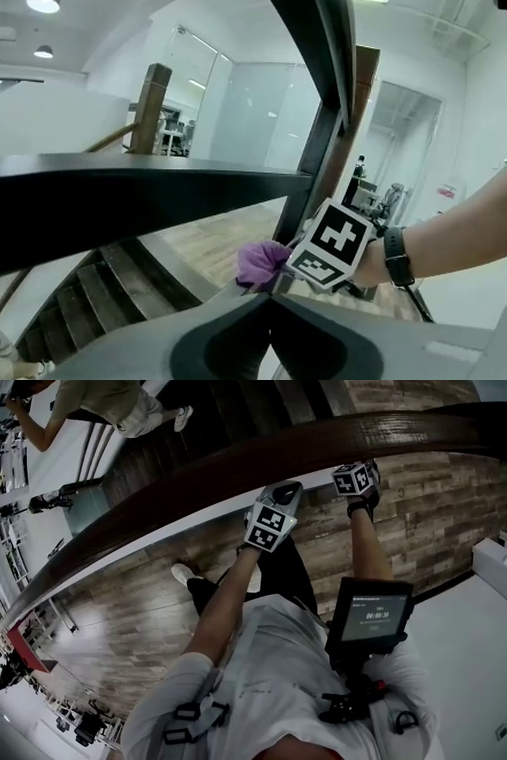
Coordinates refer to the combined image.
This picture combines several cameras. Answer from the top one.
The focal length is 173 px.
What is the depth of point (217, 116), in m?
2.919
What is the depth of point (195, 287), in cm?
87.3
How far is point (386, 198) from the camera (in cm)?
331.1
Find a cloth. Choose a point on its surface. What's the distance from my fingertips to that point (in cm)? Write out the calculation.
Where the fingertips would meet: at (277, 289), depth: about 11.0 cm
Cloth: at (260, 262), depth: about 32.2 cm
Forward = object depth - fingertip depth = 32.2 - 11.0 = 21.2 cm
Right of the fingertips: about -1.7 cm
Down from the fingertips: about 4.7 cm
Straight-line distance = sqrt(forward^2 + right^2 + down^2) = sqrt(21.2^2 + (-1.7)^2 + 4.7^2) = 21.8 cm
